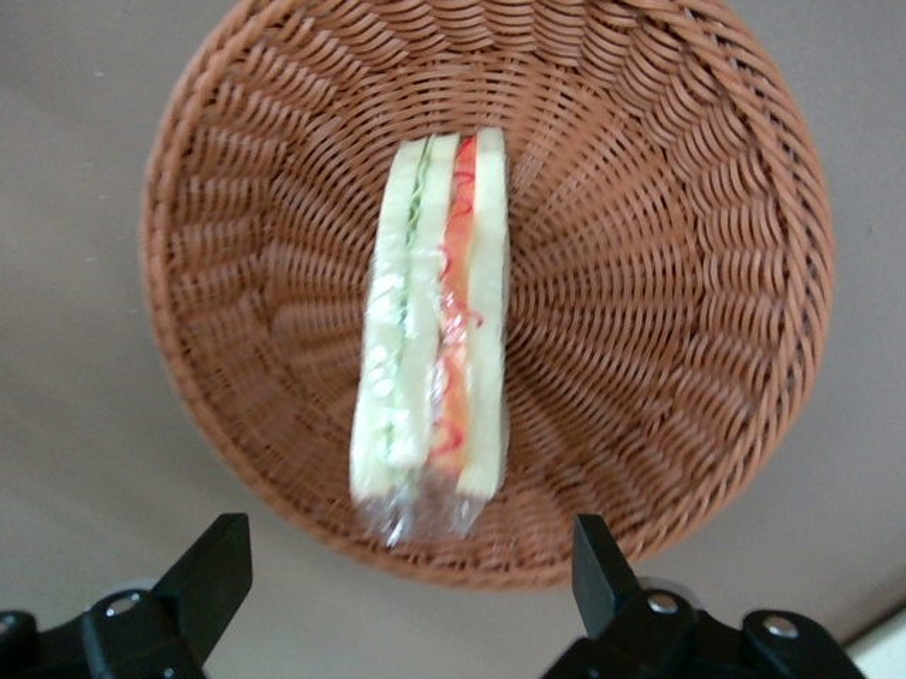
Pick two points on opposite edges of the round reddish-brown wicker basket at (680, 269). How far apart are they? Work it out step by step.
True size ≈ 28.8 cm
Edge pixels: (147, 294), (830, 294)
Size in the image = 830 - 147 = 683 px
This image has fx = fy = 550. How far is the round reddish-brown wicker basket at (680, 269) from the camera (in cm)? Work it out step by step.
Depth = focal length × true size / size in the image = 550 × 28.8 / 683 = 23.2 cm
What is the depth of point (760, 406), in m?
0.23
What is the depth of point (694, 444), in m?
0.25
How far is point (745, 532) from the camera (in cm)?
30.9
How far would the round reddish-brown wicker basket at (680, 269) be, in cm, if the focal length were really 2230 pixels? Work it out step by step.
Depth = focal length × true size / size in the image = 2230 × 28.8 / 683 = 94.0 cm
